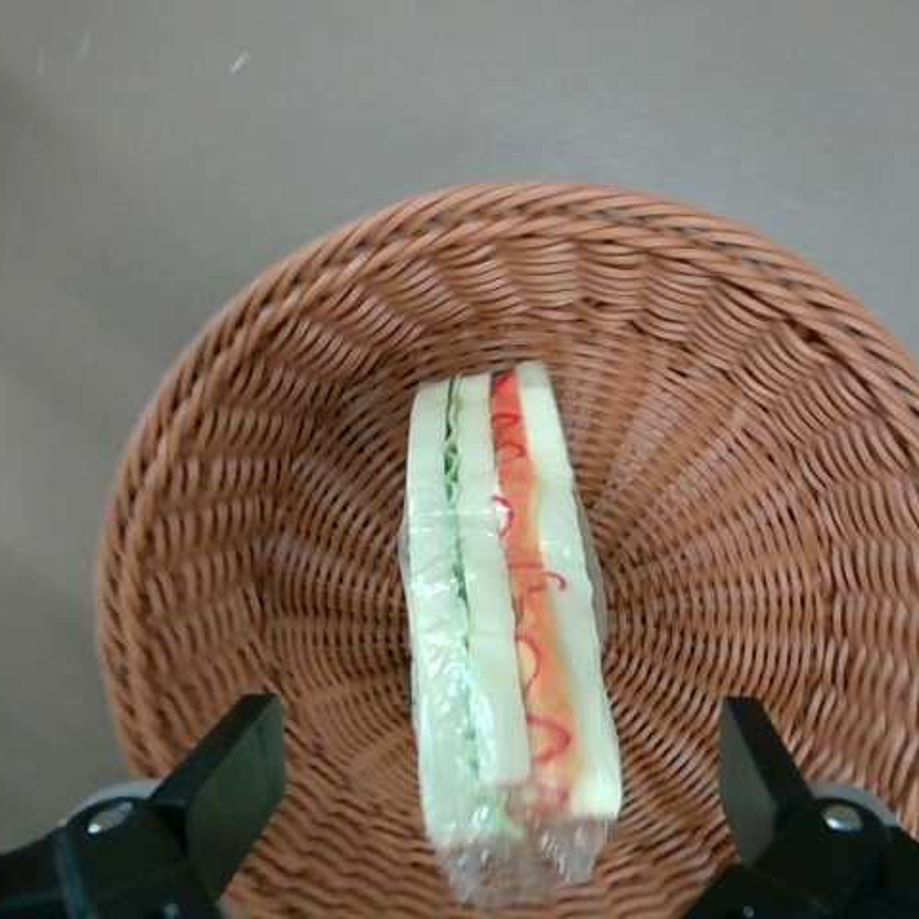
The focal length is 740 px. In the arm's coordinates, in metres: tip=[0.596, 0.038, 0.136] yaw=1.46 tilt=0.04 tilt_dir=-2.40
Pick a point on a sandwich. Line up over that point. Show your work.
Sandwich: pixel (508, 613)
Going straight down, the gripper lands at: (516, 667)
Gap right in the picture ≈ -0.003 m
Gap up in the picture ≈ 0.010 m
Picture right, in the arm's axes = (cos(yaw), sin(yaw)) = (cos(1.46), sin(1.46)) = (0.111, 0.994)
Picture up, in the arm's axes = (-sin(yaw), cos(yaw)) = (-0.994, 0.111)
Move = gap right * picture right + gap up * picture up = -0.003 * (0.111, 0.994) + 0.010 * (-0.994, 0.111) = (-0.010, -0.002) m
Goal = tip + move = (0.596, 0.038) + (-0.010, -0.002) = (0.586, 0.036) m
Distance to move = sqrt((-0.010)^2 + (-0.002)^2) = 0.010 m
Lined up before moving (within 0.02 m)? 0.010 < 0.02, so yes
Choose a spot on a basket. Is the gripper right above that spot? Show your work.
Basket: pixel (787, 479)
Going straight down, the gripper lands at: (516, 667)
Gap right in the picture ≈ 0.093 m
Gap up in the picture ≈ 0.032 m
Picture right, in the arm's axes = (cos(yaw), sin(yaw)) = (cos(1.46), sin(1.46)) = (0.111, 0.994)
Picture up, in the arm's axes = (-sin(yaw), cos(yaw)) = (-0.994, 0.111)
Move = gap right * picture right + gap up * picture up = 0.093 * (0.111, 0.994) + 0.032 * (-0.994, 0.111) = (-0.021, 0.096) m
Goal = tip + move = (0.596, 0.038) + (-0.021, 0.096) = (0.575, 0.134) m
Distance to move = sqrt((-0.021)^2 + 0.096^2) = 0.098 m
Lined up (within 0.02 m)? 0.098 >= 0.02, so no
